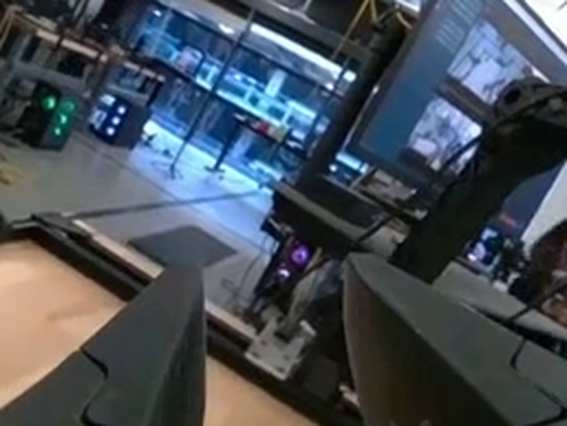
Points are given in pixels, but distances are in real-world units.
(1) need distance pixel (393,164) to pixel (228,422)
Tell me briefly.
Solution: Best guess: 0.74 m.
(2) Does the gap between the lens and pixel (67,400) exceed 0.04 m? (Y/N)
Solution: Y
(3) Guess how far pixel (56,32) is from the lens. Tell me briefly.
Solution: It's roughly 4.19 m from the lens.
